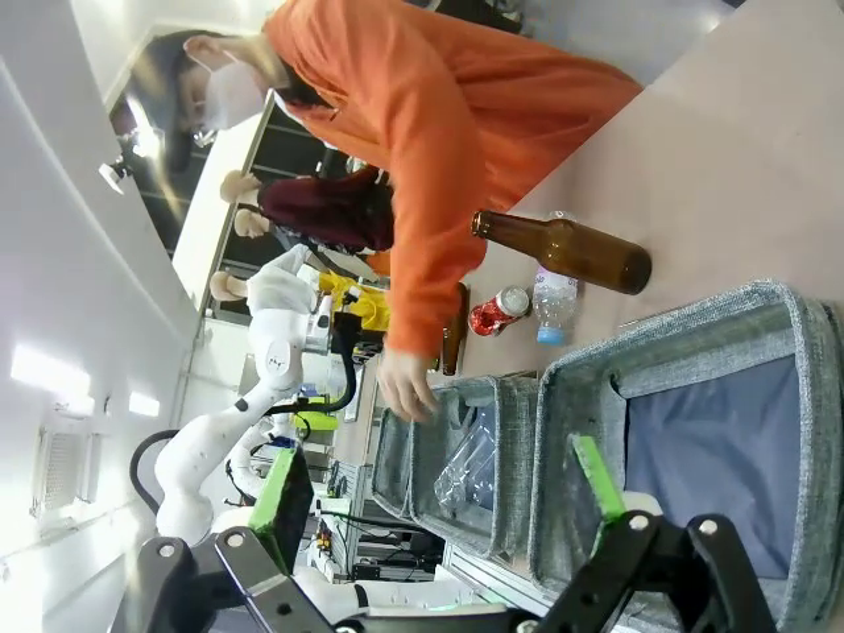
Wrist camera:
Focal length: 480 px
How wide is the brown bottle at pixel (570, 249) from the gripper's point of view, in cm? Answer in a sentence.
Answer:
The brown bottle at pixel (570, 249) is approximately 5.2 centimetres in width.
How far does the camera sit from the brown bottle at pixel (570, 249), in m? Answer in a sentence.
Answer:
The camera sees the brown bottle at pixel (570, 249) at a depth of 0.429 metres.
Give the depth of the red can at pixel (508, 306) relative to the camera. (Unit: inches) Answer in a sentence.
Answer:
The red can at pixel (508, 306) appears at a camera distance of 27.2 inches.
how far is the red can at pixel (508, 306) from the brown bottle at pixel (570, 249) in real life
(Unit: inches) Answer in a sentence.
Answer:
The segment joining the brown bottle at pixel (570, 249) and the red can at pixel (508, 306) has a length of 10.5 inches.
